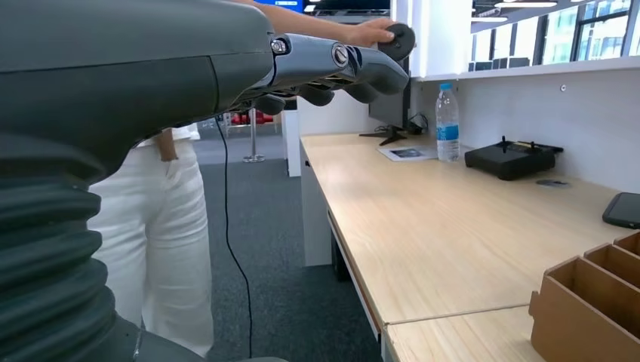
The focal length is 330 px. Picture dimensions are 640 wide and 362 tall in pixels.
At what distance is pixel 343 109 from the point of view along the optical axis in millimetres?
1604

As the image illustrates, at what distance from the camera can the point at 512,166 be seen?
0.752 meters
